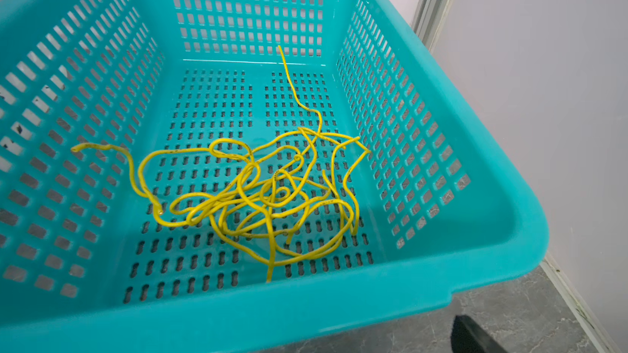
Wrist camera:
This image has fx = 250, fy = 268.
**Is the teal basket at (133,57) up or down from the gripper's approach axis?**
It's up.

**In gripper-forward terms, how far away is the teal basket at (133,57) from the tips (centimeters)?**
19.7 centimeters forward.

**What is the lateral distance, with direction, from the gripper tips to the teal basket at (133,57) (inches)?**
Best guess: 7.4 inches to the left.

